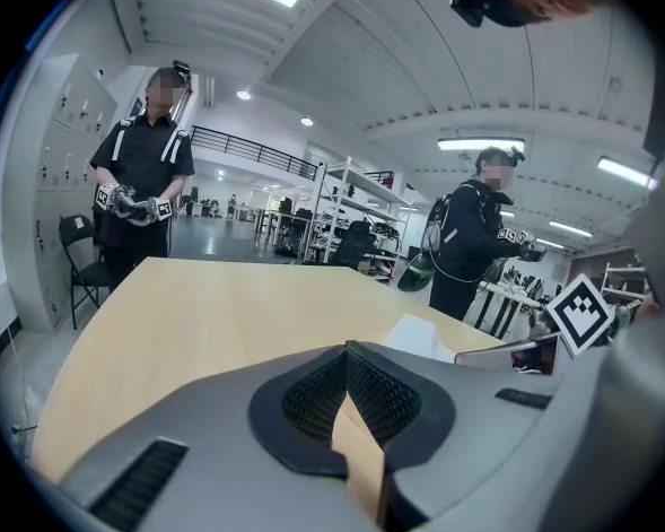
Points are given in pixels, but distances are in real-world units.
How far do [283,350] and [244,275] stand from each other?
1.274 feet

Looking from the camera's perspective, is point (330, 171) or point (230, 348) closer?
point (230, 348)

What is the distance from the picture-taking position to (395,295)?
2.416 feet

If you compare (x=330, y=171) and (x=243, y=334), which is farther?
(x=330, y=171)

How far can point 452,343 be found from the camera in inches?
15.67

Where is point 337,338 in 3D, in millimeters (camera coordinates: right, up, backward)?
(9, -162, -366)

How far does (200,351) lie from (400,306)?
61.6 cm

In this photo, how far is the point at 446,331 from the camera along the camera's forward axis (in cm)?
46.7

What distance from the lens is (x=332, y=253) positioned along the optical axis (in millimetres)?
2476

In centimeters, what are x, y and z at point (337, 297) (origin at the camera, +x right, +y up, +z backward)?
(1.5, -11.1, -59.0)

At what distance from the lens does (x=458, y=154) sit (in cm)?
223.4

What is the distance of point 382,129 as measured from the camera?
2280mm

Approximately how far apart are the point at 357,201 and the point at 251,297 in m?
2.33

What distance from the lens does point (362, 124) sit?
2.40 m

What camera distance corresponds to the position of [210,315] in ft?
1.06

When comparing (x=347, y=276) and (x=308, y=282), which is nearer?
(x=308, y=282)

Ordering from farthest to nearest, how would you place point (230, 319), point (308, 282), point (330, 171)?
point (330, 171) → point (308, 282) → point (230, 319)

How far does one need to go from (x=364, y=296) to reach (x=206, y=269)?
589 millimetres

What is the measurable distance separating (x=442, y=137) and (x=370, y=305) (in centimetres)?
306.3

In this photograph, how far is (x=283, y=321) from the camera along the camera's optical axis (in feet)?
1.26

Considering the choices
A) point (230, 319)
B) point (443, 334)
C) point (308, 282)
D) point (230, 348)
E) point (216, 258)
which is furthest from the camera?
point (216, 258)

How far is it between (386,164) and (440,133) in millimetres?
1433

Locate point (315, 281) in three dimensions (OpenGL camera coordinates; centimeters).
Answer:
(-7.0, -6.5, -69.6)
